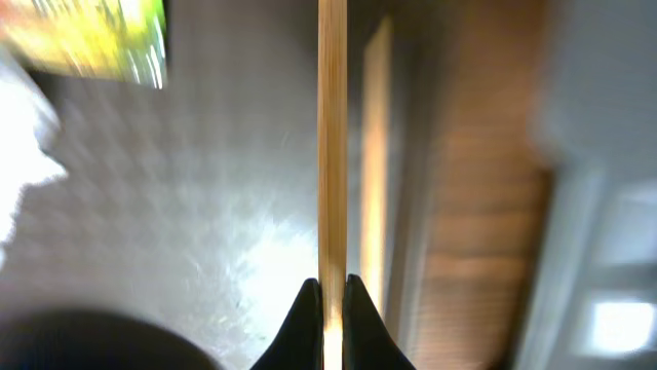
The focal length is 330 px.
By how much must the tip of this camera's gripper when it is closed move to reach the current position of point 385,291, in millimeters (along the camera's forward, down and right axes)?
(92, 26, 34)

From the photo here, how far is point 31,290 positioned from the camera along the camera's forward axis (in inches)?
7.45

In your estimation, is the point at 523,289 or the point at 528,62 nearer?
the point at 528,62

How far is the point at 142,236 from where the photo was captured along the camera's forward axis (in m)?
0.18

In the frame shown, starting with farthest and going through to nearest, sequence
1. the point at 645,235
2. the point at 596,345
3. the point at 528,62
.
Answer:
the point at 596,345 > the point at 645,235 > the point at 528,62

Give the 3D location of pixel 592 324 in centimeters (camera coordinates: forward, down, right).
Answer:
(19.3, 8.2, 15.7)

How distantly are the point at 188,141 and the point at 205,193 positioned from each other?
0.090 ft

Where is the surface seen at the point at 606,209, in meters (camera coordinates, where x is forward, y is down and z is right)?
(0.170, 0.013, 0.145)

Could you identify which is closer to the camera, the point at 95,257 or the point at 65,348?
the point at 95,257

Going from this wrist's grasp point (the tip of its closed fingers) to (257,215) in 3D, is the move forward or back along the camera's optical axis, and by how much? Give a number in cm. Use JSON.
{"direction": "forward", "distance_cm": 7.8}

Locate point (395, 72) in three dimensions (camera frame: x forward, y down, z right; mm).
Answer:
(151, -50, 32)

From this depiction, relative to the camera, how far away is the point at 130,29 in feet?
0.46

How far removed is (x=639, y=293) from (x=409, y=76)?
180 mm

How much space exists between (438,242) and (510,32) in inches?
4.13

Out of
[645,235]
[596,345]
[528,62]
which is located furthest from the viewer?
[596,345]

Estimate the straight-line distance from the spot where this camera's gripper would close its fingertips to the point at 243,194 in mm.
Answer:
90

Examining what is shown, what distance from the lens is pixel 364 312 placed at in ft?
0.24

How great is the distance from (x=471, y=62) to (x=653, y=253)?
147 millimetres

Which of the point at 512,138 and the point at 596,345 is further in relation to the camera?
the point at 596,345

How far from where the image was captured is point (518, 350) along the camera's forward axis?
0.20m

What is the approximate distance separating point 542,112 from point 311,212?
0.395 feet

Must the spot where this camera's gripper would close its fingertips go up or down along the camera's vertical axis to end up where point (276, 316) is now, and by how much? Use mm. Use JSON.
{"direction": "down", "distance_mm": 42}

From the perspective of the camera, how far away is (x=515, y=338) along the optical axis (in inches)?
7.77

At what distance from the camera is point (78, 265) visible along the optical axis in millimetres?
184

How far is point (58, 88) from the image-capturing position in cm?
15.4

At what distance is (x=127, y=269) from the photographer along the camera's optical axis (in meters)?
0.18
